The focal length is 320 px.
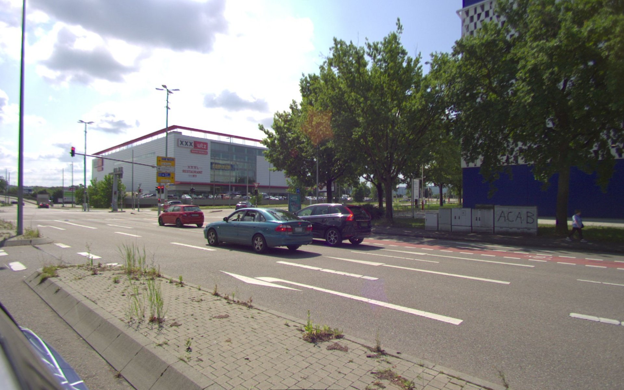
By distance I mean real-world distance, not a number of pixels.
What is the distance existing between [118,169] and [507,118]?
53309 millimetres

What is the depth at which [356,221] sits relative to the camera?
467 inches

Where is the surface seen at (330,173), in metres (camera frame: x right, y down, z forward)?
(2.27, -1.95, 32.09)

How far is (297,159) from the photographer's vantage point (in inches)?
1317

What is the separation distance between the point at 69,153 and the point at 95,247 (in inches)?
933

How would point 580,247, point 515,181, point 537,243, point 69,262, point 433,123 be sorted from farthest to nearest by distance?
point 515,181, point 433,123, point 537,243, point 580,247, point 69,262

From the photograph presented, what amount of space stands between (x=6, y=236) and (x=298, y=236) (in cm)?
1117

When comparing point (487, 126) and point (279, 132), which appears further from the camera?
point (279, 132)

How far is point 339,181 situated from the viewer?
4035 centimetres

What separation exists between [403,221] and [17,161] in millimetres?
24736

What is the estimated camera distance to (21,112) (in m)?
12.8

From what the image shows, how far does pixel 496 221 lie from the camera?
732 inches

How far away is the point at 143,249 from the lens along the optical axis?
10.6m

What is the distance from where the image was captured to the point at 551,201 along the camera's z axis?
2875cm

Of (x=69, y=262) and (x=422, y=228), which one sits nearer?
(x=69, y=262)

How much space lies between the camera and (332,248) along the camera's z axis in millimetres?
12284

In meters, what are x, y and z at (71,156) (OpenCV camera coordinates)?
(-21.18, -3.29, 29.18)

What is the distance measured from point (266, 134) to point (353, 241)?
23481 mm

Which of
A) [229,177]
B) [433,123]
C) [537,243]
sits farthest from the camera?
[229,177]

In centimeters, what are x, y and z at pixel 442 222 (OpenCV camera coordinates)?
(858, 176, 2062)

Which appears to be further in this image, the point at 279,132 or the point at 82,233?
the point at 279,132

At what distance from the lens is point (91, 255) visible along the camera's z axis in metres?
8.96

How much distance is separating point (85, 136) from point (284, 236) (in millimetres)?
57704
